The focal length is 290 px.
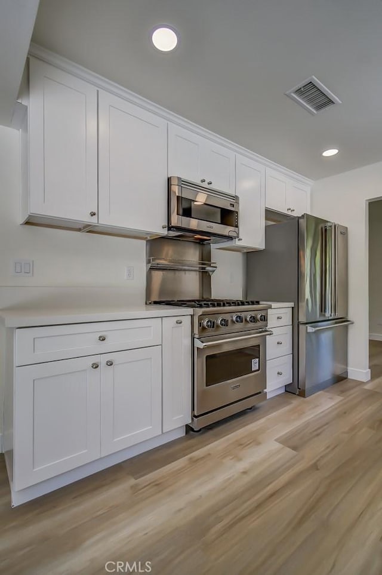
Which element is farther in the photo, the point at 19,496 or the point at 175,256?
the point at 175,256

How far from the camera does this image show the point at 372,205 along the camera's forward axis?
19.5 ft

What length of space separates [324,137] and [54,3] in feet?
7.56

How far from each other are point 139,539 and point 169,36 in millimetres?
2500

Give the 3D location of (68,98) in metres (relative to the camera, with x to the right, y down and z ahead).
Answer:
(-0.77, -1.18, 1.82)

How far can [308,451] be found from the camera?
197cm

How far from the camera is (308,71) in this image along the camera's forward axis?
1.88 metres

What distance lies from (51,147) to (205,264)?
5.59 feet

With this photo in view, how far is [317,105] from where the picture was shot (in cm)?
224

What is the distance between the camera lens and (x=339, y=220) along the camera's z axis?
3.64 meters

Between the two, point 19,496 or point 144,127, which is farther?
point 144,127

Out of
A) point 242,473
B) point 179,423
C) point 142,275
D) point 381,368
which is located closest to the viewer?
point 242,473

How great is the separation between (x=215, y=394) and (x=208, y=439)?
0.31 m

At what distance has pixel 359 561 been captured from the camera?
118 centimetres

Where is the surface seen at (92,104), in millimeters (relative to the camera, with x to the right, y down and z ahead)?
(-651, -1203, 1925)

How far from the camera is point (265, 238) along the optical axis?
3.27 m

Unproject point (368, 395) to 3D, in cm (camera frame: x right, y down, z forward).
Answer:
(182, 110, 299)

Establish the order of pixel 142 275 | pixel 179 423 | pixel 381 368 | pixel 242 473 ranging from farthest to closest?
1. pixel 381 368
2. pixel 142 275
3. pixel 179 423
4. pixel 242 473

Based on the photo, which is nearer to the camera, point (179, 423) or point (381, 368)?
point (179, 423)

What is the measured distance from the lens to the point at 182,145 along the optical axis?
2.42 metres

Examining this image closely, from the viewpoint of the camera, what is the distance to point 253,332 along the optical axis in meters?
2.50

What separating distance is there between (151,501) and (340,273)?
117 inches

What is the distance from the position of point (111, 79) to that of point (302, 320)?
2607 millimetres
